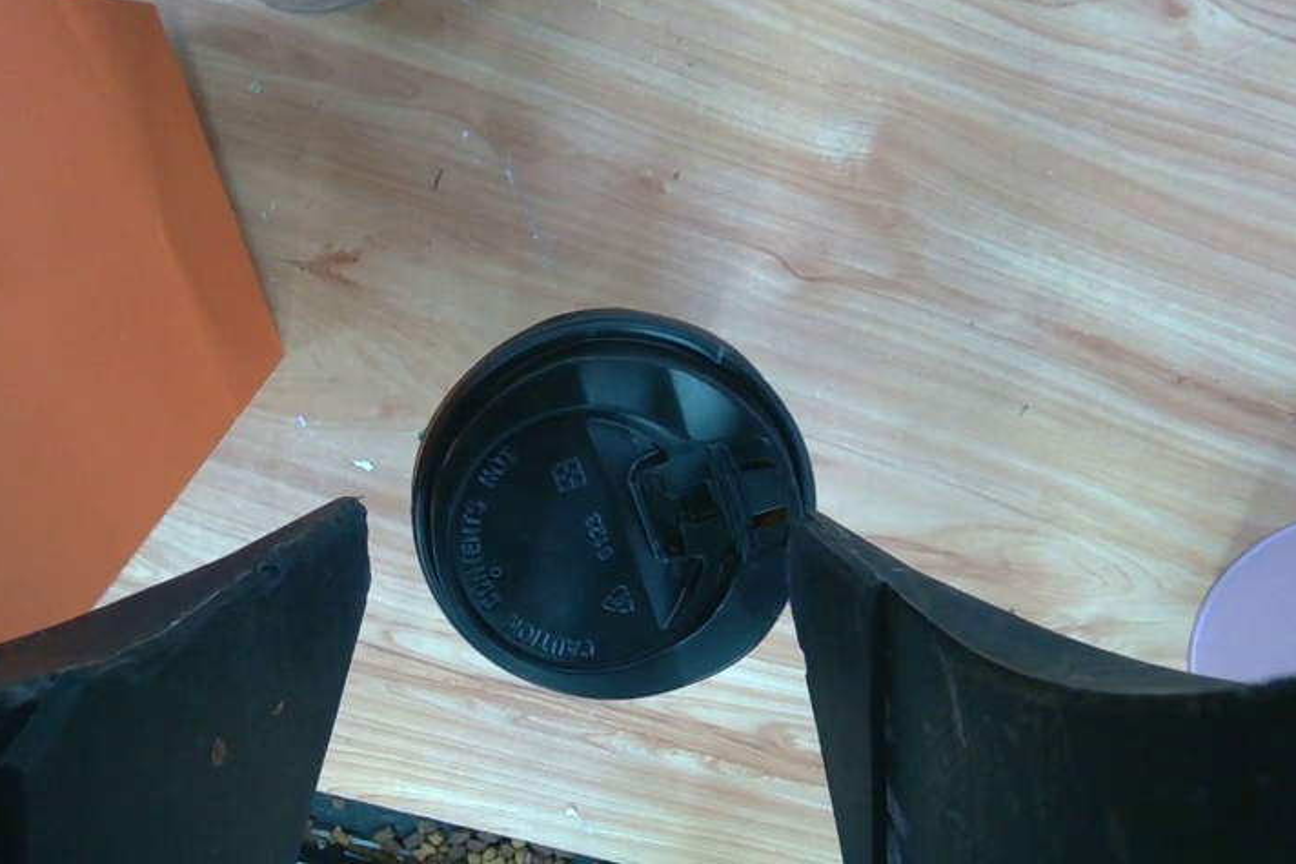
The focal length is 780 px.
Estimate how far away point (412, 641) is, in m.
0.30
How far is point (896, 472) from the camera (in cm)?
29.0
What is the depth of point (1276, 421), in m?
0.29
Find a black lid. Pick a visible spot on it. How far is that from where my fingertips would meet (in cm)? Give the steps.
Where the fingertips would meet: at (576, 517), depth ≈ 14.9 cm
Black lid: at (612, 486), depth ≈ 16.3 cm
Forward = object depth - fingertip depth = 16.3 - 14.9 = 1.4 cm
Right of the fingertips ≈ 0.7 cm
Down from the fingertips ≈ -0.5 cm
Distance = sqrt(forward^2 + right^2 + down^2) = sqrt(1.4^2 + 0.7^2 + (-0.5)^2) = 1.6 cm
